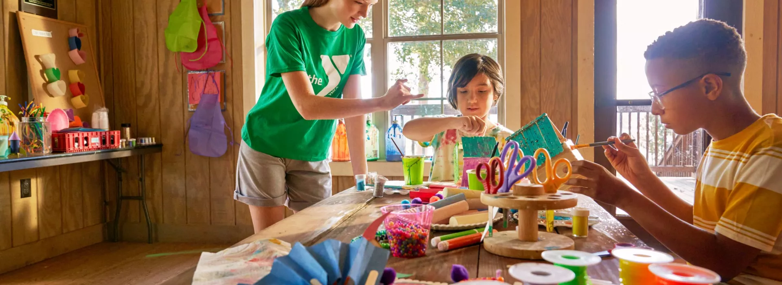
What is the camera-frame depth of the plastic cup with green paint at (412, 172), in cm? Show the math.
Edges: (413, 155), (413, 185)
Actual size parallel to the image plane ≈ 10.5 cm
Apparent size = 185 − 155 = 30 px
Focal length ≈ 520 px
Distance = focal length × actual size ÷ apparent size = 520 × 10.5 ÷ 30 = 182.0 cm
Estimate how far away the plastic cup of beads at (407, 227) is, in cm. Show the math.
Edges: (407, 203), (407, 258)
Actual size parallel to the image plane ≈ 10.1 cm
Apparent size = 258 − 203 = 55 px
Distance = focal length × actual size ÷ apparent size = 520 × 10.1 ÷ 55 = 95.5 cm
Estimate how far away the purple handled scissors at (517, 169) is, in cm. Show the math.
Edges: (508, 141), (508, 191)
Actual size parallel to the image plane ≈ 9.6 cm
Apparent size = 191 − 141 = 50 px
Distance = focal length × actual size ÷ apparent size = 520 × 9.6 ÷ 50 = 99.8 cm
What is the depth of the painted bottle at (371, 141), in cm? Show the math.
Edges: (369, 116), (369, 161)
Actual size parallel to the image plane ≈ 30.4 cm
Apparent size = 161 − 116 = 45 px
Distance = focal length × actual size ÷ apparent size = 520 × 30.4 ÷ 45 = 351.3 cm
